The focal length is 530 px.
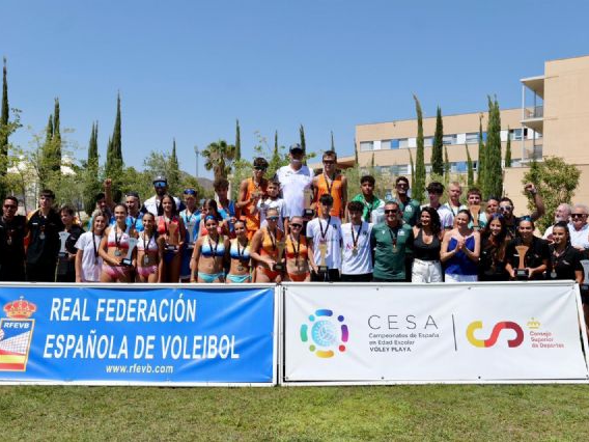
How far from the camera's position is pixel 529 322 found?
6.00 metres

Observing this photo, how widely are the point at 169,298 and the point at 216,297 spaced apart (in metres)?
0.53

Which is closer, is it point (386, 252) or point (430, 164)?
point (386, 252)

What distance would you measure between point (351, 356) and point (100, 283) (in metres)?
2.98

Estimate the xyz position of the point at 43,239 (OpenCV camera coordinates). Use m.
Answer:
(-3.71, 0.27, 7.77)

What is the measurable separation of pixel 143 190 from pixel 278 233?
43.2 meters

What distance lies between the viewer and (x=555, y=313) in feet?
19.9

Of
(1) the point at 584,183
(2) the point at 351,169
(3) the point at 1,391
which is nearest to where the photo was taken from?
(3) the point at 1,391

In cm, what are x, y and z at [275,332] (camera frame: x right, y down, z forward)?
(-21, 124, 585)

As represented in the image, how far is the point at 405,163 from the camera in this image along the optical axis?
63.7 meters

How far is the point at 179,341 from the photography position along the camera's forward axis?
5.87m

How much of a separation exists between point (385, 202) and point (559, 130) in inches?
1510

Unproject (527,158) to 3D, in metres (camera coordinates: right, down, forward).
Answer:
(20.54, -5.54, 46.57)

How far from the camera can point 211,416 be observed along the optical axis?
4873mm

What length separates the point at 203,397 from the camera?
211 inches

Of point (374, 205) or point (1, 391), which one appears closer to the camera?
point (1, 391)

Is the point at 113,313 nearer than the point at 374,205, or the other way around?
the point at 113,313

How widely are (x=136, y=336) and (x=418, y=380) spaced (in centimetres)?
316

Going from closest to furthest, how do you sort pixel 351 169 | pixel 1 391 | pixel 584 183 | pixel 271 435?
pixel 271 435 → pixel 1 391 → pixel 584 183 → pixel 351 169

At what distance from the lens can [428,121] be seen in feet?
197

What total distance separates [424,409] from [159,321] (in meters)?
2.99

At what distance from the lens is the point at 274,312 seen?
5.94 metres

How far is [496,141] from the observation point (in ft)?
145
